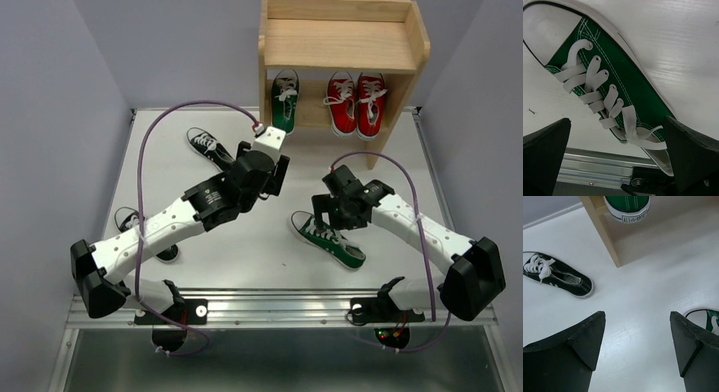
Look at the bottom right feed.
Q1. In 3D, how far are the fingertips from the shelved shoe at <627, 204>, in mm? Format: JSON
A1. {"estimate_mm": 158}

